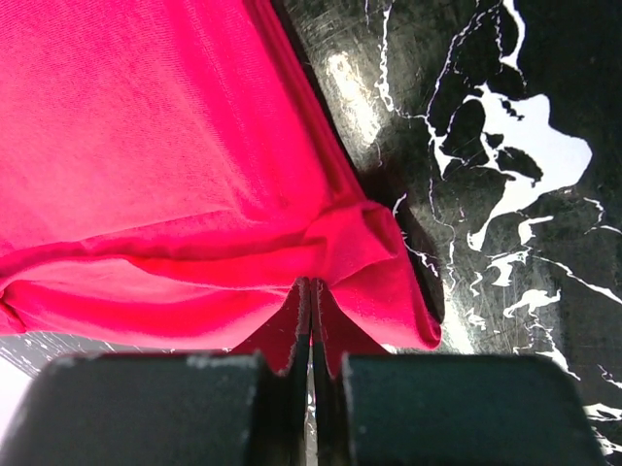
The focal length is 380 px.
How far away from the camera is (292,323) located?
0.096 meters

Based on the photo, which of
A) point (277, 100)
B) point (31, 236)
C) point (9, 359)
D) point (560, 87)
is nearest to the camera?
point (560, 87)

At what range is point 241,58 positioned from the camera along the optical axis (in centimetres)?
11.3

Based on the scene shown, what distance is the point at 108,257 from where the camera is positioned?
0.221 metres

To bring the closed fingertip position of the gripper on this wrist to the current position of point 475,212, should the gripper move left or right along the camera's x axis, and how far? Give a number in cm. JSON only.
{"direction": "right", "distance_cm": 5.5}

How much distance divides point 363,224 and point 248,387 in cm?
10.3

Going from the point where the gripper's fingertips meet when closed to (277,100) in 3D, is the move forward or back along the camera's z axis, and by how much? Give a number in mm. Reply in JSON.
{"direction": "back", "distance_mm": 32}

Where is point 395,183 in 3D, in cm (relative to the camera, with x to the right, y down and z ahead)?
(2.8, -1.8, 13.2)

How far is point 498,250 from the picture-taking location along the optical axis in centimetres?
13.4

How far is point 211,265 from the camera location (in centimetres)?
18.9

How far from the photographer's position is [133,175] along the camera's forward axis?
0.177m

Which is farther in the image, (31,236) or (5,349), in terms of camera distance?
(5,349)

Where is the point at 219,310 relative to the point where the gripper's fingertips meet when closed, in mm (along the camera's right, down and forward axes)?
(-51, 21, 60)

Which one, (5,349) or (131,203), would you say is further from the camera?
(5,349)

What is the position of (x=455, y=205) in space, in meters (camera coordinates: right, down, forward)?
(0.047, -0.011, 0.128)

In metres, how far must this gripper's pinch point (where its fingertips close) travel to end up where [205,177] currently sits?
0.063

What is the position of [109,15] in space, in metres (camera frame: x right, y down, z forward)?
(-0.069, -0.074, 0.125)

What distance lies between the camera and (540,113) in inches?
3.94

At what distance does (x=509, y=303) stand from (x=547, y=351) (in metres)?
0.032

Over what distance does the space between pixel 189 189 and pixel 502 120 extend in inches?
4.95

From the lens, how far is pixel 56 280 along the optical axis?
11.39 inches

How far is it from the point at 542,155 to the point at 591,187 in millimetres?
17

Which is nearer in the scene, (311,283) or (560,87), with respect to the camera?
(560,87)

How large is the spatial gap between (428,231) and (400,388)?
11.4cm

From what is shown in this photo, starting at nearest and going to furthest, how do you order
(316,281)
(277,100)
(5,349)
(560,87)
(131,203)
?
(560,87), (277,100), (316,281), (131,203), (5,349)

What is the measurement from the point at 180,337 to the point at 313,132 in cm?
16.6

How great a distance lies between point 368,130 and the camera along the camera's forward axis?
122 mm
